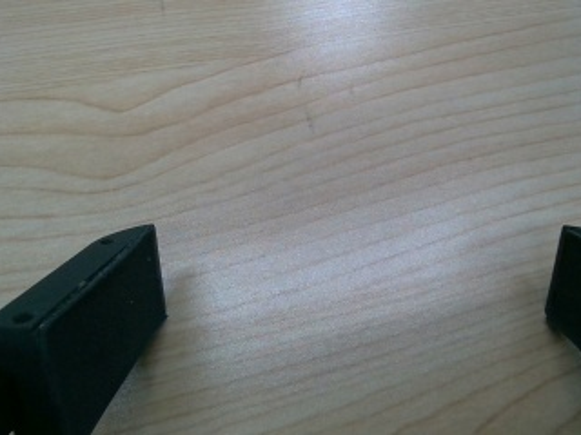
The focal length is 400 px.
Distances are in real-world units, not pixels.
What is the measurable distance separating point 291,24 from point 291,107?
0.040 m

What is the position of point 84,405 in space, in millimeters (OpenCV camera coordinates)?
(-34, 31, 66)

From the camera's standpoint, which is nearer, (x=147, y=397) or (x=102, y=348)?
(x=102, y=348)

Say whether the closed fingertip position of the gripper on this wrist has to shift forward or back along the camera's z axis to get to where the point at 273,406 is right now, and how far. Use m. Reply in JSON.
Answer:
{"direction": "back", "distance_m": 0.022}

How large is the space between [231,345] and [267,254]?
2.5 cm

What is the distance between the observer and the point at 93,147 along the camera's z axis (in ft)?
0.419

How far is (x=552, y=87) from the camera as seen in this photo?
0.126 meters

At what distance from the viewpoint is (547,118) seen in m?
0.120

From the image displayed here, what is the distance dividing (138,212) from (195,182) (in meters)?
0.018

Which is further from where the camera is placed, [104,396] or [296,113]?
[296,113]

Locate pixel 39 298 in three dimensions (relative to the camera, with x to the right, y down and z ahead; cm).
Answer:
(-4.0, 1.3, 6.5)

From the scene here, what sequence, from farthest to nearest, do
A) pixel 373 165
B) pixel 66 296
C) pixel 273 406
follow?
pixel 373 165
pixel 273 406
pixel 66 296

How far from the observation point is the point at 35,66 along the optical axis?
14.5cm

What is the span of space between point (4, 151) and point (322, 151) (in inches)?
3.92

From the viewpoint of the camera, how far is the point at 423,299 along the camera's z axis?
0.326ft

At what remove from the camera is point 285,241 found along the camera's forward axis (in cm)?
10.9

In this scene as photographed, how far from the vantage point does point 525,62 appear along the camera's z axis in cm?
13.1

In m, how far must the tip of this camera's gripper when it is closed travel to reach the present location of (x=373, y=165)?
0.025

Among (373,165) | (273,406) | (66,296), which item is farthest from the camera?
(373,165)

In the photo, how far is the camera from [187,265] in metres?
0.109

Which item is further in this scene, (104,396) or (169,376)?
(169,376)

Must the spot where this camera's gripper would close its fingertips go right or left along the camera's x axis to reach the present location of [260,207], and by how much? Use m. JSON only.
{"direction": "left", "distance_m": 0.026}

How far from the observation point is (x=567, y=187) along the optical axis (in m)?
0.109

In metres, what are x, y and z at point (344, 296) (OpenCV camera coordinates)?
(0.014, 0.020, 0.102)

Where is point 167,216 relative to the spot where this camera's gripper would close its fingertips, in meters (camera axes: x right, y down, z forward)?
(-0.053, -0.008, 0.003)

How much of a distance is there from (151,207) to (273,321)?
0.161 ft

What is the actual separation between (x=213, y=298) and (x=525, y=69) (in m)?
0.127
